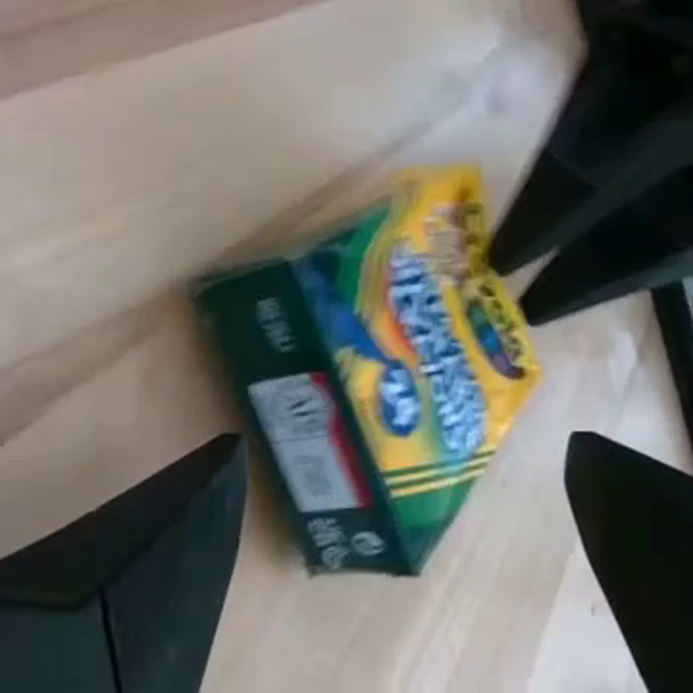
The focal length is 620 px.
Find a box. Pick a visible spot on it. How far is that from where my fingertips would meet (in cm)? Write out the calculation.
Where the fingertips would meet: pixel (407, 456), depth ≈ 10.9 cm
Box: pixel (366, 326), depth ≈ 13.4 cm
Ahead = object depth − fingertip depth = 13.4 − 10.9 = 2.5 cm
Right of the fingertips ≈ -0.6 cm
Down from the fingertips ≈ -2.4 cm
Distance = √(ahead² + right² + down²) = √(2.5² + (-0.6)² + (-2.4)²) = 3.5 cm
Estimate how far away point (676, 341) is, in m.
0.431
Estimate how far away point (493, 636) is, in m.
0.214
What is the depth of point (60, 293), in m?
0.110
